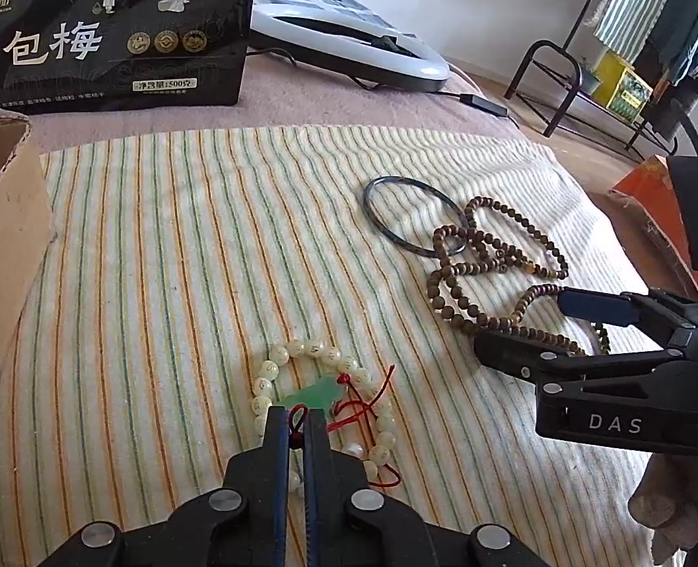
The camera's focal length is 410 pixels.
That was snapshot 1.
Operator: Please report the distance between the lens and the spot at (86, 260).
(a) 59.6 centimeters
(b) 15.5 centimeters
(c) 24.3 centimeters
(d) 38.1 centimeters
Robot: (b)
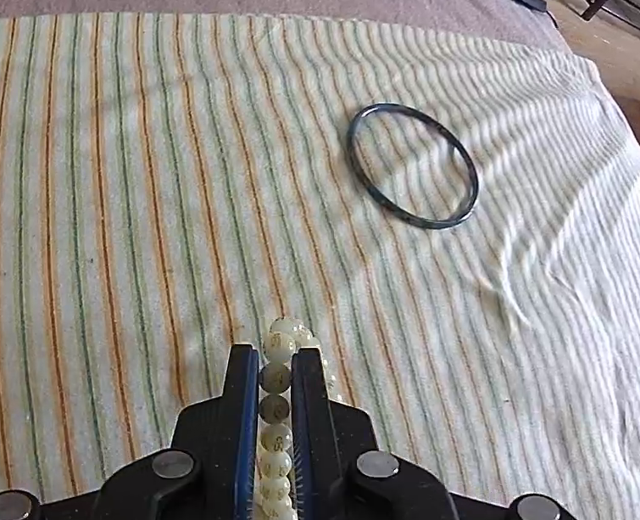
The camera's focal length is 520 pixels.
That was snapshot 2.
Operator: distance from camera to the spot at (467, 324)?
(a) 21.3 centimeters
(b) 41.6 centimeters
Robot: (a)
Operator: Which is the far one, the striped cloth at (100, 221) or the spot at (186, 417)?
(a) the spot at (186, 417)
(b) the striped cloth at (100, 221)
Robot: (b)
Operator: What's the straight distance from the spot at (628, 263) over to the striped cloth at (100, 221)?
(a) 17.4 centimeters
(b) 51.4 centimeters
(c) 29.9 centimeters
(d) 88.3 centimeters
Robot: (c)
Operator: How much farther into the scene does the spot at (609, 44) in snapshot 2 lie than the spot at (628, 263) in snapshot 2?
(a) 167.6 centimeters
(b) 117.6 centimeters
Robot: (b)
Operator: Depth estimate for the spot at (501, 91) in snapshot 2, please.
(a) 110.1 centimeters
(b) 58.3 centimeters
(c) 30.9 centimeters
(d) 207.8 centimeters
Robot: (c)
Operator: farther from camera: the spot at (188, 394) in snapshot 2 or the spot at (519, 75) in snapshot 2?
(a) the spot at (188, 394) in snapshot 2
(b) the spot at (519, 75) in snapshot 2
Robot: (b)
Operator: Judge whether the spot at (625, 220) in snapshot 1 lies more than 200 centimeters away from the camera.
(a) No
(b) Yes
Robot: (a)
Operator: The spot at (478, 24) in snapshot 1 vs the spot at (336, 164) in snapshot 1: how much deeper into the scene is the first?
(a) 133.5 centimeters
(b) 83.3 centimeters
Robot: (a)
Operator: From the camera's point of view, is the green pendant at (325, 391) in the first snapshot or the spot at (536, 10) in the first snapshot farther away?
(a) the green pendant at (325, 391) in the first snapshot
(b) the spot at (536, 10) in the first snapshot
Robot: (b)
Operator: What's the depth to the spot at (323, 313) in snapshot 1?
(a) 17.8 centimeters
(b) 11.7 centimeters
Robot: (a)
